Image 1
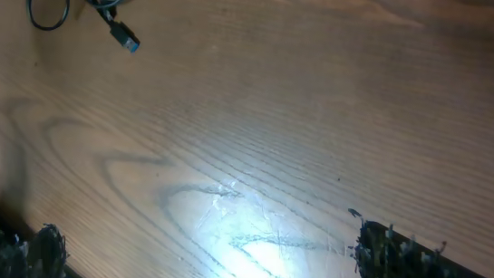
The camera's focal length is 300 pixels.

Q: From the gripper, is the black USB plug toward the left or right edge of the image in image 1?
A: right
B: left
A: B
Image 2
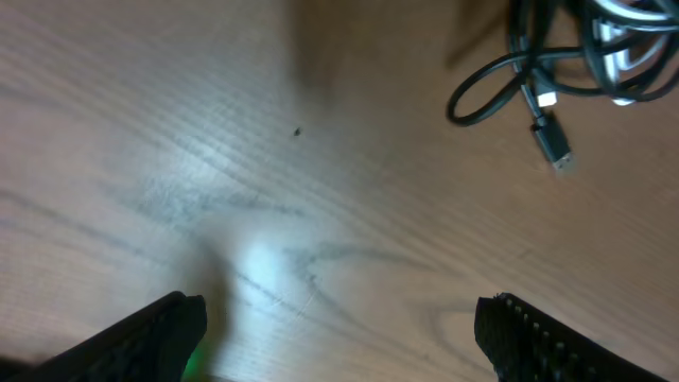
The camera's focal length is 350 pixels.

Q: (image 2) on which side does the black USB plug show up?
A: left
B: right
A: B
